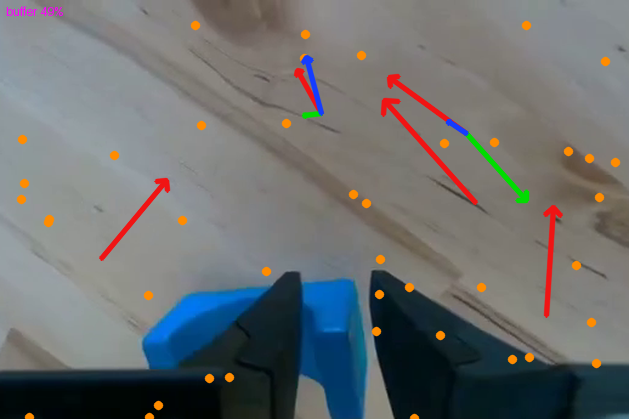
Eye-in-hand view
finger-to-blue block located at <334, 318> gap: 1 cm
